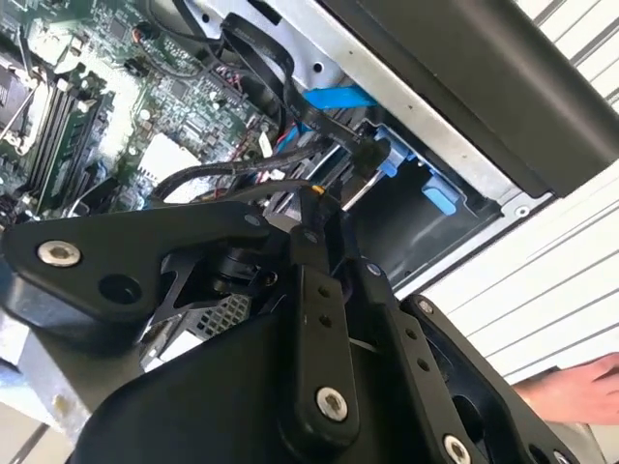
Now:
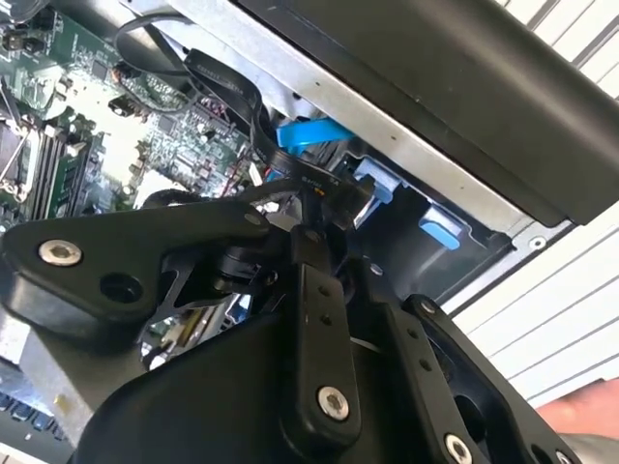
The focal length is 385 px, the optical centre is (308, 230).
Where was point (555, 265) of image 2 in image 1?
[530, 255]
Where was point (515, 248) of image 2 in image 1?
[502, 215]
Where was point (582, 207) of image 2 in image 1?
[565, 180]
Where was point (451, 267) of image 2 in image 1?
[443, 236]
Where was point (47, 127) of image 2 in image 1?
[60, 80]
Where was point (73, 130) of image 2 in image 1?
[84, 87]
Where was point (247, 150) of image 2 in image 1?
[256, 121]
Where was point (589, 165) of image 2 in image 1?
[572, 145]
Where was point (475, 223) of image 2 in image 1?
[471, 192]
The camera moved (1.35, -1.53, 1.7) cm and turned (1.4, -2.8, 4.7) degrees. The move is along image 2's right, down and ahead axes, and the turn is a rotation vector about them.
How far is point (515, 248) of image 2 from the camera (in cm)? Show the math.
Same point in image 1: (502, 215)
Lens distortion: small
Corrected for the turn = (502, 215) rotated by (-1.4, 2.8, -4.7) degrees = (524, 207)
Parallax in y = 207 - 248 = -41 px
Pixels from centre = 207 - 230 = -23 px
Depth = (focal length × move down - pixels from centre × move ahead) / parallax = (385 × (-1.53) - (-23) × 1.7) / (-41) = (-589.05 - (-39.1)) / (-41) = -549.95 / (-41) = 13.4 cm
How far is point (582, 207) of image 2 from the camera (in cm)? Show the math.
Same point in image 1: (565, 180)
Lens distortion: small
Corrected for the turn = (565, 180) rotated by (-1.4, 2.8, -4.7) degrees = (587, 166)
Parallax in y = 166 - 207 = -41 px
Pixels from centre = 166 - 230 = -64 px
Depth = (focal length × move down - pixels from centre × move ahead) / parallax = (385 × (-1.53) - (-64) × 1.7) / (-41) = (-589.05 - (-108.8)) / (-41) = -480.25 / (-41) = 11.7 cm
